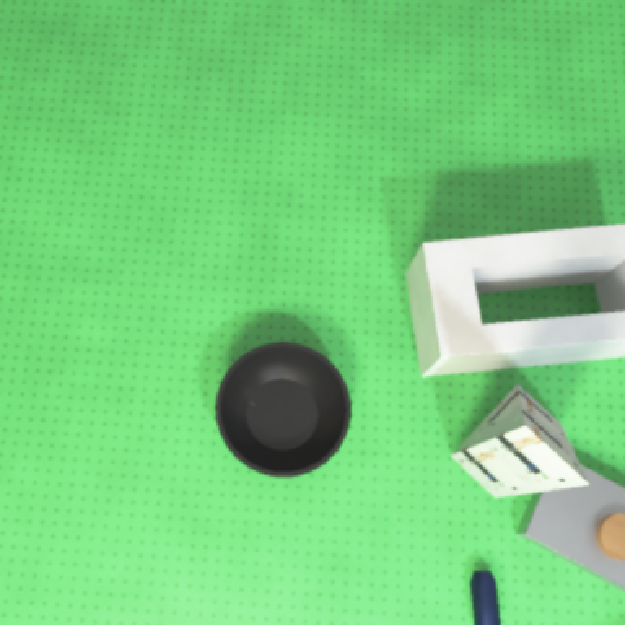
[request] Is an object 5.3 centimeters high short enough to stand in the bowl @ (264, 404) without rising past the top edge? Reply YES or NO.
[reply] NO
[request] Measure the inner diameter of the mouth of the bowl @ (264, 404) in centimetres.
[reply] ~8.4 centimeters
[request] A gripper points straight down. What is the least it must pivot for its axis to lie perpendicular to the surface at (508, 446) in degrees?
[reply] ~90°
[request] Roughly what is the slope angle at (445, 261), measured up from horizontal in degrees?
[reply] ~0°
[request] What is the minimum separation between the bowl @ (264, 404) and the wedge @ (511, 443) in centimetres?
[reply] ~7.5 centimeters
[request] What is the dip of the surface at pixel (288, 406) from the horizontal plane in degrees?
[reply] ~0°
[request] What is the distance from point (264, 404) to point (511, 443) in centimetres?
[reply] ~18.2 centimeters
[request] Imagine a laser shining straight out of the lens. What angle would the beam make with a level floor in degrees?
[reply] ~74°
